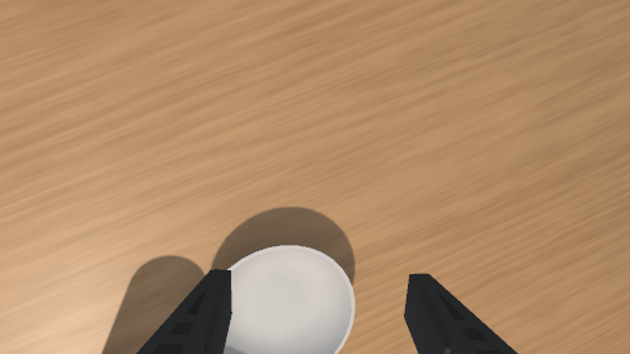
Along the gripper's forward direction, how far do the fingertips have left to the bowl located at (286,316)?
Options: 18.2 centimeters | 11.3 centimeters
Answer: 18.2 centimeters
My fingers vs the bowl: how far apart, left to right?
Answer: left: 1.4 centimeters
